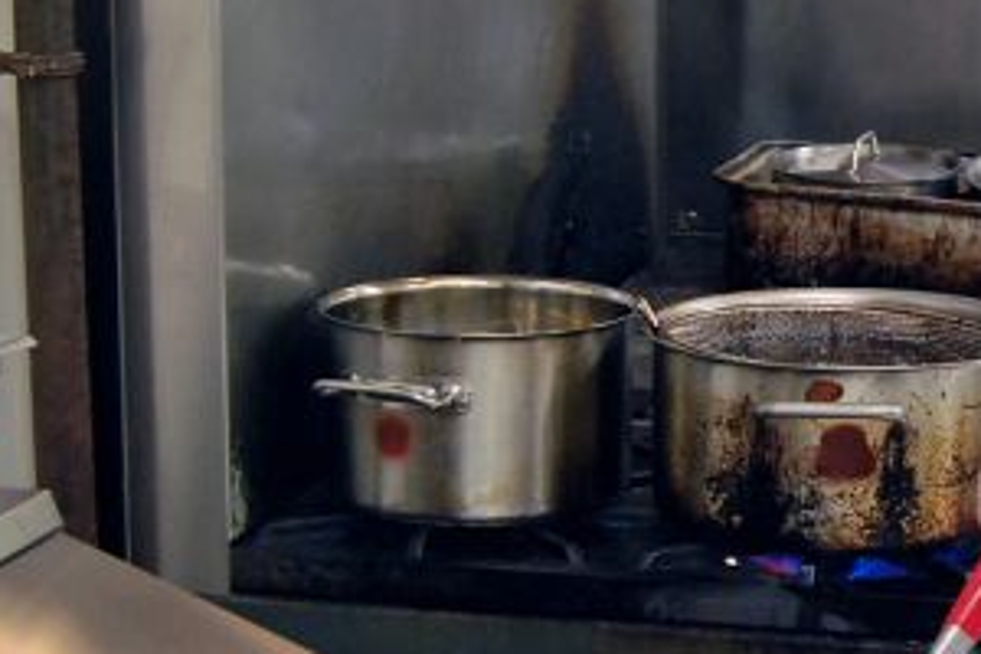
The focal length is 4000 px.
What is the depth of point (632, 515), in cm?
282.6
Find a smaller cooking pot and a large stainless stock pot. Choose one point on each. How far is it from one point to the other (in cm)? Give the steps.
Smaller cooking pot: pixel (479, 397), depth ≈ 268.8 cm
Large stainless stock pot: pixel (842, 407), depth ≈ 265.7 cm
Offset in the image plane ≈ 24.5 cm
Depth offset = 268.8 − 265.7 = 3.1 cm
Straight-line distance = √(offset in the image plane² + depth offset²) = √(24.5² + 3.1²) = 24.7 cm
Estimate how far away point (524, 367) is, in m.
2.700
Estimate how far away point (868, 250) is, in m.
3.216
